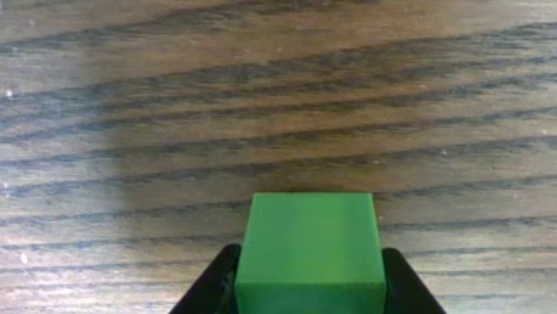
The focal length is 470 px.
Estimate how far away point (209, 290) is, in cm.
7.4
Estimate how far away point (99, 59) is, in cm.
9.1
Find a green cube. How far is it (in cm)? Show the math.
Position in the image: (311, 281)
Opposite edges: (235, 286), (384, 286)
Span in pixels = 384 - 235 = 149 px
True span ≈ 2.4 cm
Distance from the camera = focal length * true span / span in pixels = 470 * 2.4 / 149 = 7.6 cm
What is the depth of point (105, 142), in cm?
10.0
